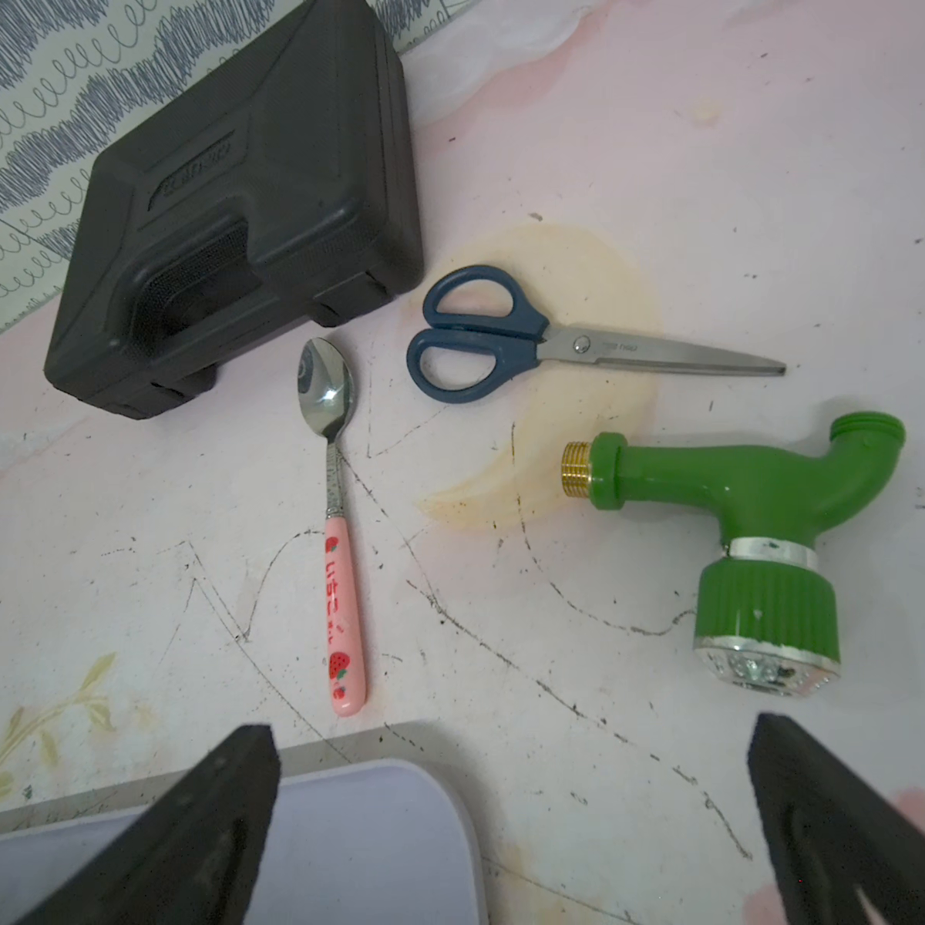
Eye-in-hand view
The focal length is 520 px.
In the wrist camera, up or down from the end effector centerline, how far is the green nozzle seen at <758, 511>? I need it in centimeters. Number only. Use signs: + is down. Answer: -0.2
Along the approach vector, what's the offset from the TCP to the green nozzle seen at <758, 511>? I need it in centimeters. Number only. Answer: 7.4
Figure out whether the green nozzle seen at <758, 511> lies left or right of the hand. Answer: right
